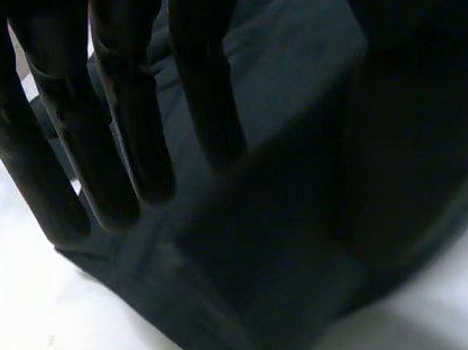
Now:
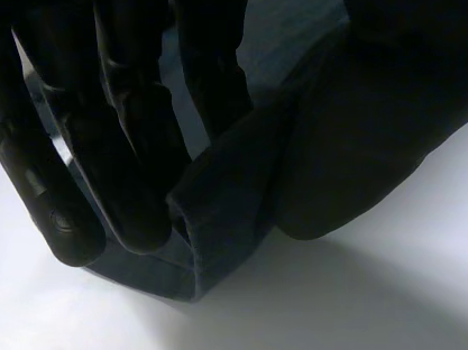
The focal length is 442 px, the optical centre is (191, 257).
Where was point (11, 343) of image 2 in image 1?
[5, 327]
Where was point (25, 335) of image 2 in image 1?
[19, 320]
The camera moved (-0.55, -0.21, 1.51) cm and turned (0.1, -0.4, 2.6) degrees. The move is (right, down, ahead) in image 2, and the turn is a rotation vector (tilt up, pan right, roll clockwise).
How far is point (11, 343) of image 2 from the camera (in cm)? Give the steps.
In image 1: (5, 327)
Lens distortion: small
Corrected for the turn = (5, 327) rotated by (-0.1, 0.4, -2.6) degrees = (12, 336)
Parallax in y = 336 - 343 = -7 px, too small to triangulate
Estimated depth ≈ 27.9 cm
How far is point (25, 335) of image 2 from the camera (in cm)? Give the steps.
In image 1: (19, 320)
Lens distortion: small
Corrected for the turn = (19, 320) rotated by (-0.1, 0.4, -2.6) degrees = (26, 328)
Parallax in y = 328 - 335 = -7 px, too small to triangulate
Estimated depth ≈ 27.4 cm
